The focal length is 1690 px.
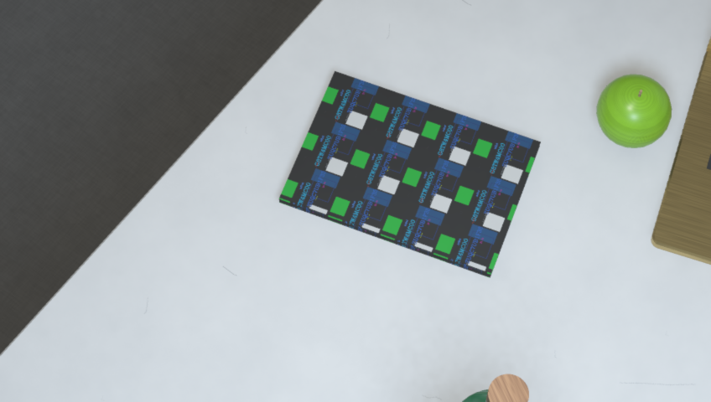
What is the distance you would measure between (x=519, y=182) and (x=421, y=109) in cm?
12.1

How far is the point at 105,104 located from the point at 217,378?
2.912 feet

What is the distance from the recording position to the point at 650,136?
5.236ft

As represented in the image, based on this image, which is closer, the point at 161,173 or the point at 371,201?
the point at 371,201

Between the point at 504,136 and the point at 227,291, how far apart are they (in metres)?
0.307

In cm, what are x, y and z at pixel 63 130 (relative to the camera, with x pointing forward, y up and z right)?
(233.7, 9.8, -40.4)

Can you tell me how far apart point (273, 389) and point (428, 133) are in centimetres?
29.2

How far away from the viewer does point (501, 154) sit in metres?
1.625

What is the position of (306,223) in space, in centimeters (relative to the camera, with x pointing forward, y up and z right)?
(160.7, -2.1, -4.7)

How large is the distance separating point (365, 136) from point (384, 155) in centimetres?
2.7

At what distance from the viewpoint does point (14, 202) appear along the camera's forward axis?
2294 mm

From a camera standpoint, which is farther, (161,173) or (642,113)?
(161,173)

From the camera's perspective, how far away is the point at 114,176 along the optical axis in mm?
2310

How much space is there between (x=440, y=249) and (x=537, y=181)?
0.400 feet

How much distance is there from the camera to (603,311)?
1574mm

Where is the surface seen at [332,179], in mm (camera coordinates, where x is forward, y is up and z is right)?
(1614, 20, -22)

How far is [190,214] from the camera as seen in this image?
161.0 centimetres

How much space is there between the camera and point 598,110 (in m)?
1.612

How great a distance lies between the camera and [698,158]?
1.622m

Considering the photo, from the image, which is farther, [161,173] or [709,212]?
[161,173]

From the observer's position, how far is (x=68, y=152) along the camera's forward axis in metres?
2.324
